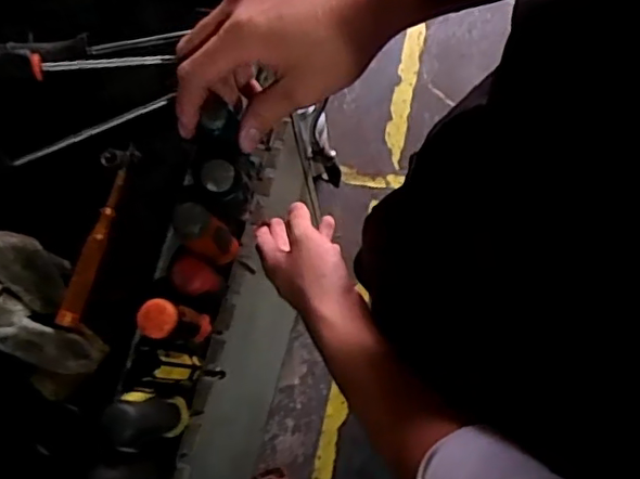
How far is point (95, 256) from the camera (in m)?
0.41
